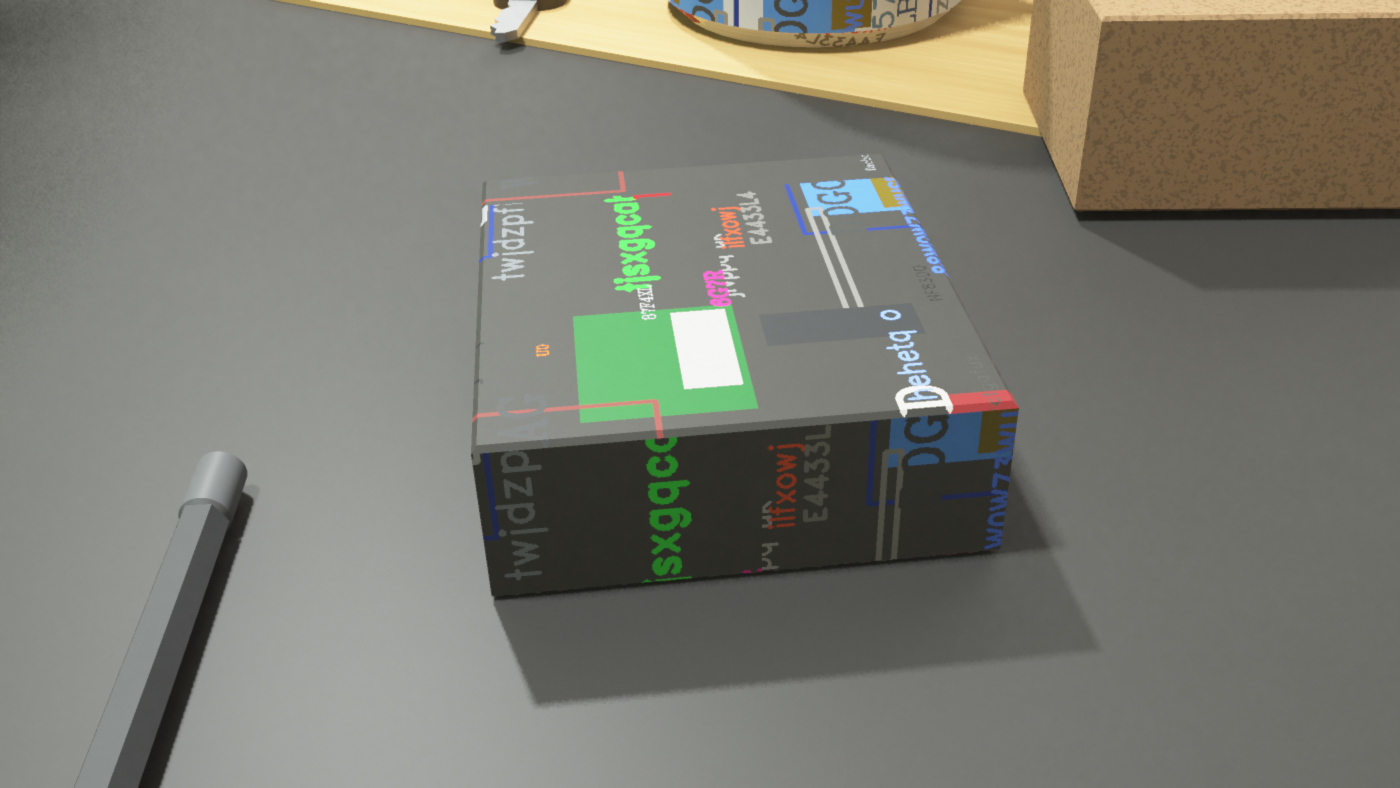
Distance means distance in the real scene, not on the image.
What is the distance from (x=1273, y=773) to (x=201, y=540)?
0.147 meters

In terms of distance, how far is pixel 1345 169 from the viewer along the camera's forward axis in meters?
0.279

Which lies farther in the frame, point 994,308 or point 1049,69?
point 1049,69

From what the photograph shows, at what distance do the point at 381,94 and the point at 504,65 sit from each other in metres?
0.035

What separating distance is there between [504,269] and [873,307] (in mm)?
60

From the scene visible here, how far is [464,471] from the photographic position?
0.726ft

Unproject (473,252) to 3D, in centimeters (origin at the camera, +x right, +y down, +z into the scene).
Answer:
(-4.7, -2.9, 28.3)

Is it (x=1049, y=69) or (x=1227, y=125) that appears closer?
(x=1227, y=125)

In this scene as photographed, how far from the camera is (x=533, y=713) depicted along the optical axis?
7.01 inches

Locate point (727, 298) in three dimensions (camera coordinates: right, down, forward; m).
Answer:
(0.004, -0.015, 0.212)

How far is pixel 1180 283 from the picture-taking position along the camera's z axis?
26.6 centimetres

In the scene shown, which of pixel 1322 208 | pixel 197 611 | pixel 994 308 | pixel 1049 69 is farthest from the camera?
pixel 1049 69

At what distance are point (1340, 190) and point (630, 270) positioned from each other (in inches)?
6.20

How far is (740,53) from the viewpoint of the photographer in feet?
1.207

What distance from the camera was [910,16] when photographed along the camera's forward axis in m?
0.366

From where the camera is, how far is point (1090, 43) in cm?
27.2

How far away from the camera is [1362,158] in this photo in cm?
27.8

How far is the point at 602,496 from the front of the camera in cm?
18.8

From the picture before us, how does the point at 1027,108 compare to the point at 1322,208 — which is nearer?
the point at 1322,208

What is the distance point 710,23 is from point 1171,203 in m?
0.144

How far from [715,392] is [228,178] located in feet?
0.570

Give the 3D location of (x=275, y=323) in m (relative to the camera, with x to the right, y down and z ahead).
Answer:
(-0.081, -0.013, 0.261)

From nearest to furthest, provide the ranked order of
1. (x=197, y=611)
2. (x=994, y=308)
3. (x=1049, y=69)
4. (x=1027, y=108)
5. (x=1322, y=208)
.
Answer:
(x=197, y=611) → (x=994, y=308) → (x=1322, y=208) → (x=1049, y=69) → (x=1027, y=108)
